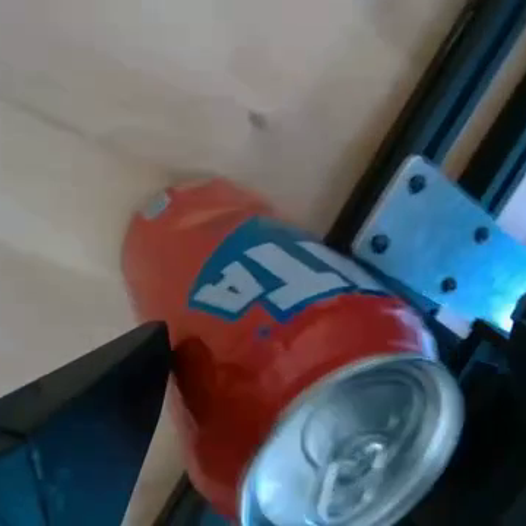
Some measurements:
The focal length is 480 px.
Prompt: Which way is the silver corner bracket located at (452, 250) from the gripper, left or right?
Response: right

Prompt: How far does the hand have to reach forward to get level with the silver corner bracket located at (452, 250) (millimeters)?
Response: 129

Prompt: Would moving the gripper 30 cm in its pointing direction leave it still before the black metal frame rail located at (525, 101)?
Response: no

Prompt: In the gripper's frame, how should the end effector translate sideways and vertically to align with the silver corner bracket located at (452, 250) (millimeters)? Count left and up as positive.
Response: [-63, -23]

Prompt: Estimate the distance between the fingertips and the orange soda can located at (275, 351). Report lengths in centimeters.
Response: 2.2

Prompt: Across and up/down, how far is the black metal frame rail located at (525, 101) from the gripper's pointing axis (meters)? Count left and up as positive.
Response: [-0.101, 0.047]

